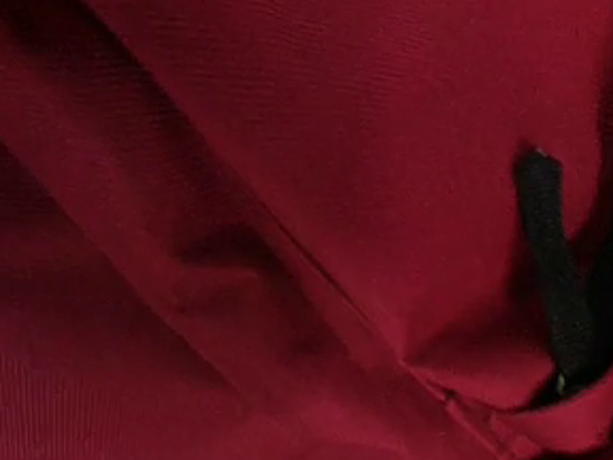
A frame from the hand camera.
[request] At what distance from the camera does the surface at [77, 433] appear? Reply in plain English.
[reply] Measured from the camera, the surface at [77, 433] is 14.7 cm away.
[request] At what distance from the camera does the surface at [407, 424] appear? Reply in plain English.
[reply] Measured from the camera, the surface at [407, 424] is 15.4 cm away.
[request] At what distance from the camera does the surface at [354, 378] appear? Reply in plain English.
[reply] Measured from the camera, the surface at [354, 378] is 14.8 cm away.
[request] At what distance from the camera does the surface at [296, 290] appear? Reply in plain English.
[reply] Measured from the camera, the surface at [296, 290] is 14.2 cm away.
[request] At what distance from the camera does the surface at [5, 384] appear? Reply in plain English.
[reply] Measured from the camera, the surface at [5, 384] is 13.9 cm away.
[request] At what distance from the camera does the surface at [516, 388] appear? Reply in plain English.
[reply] Measured from the camera, the surface at [516, 388] is 14.9 cm away.
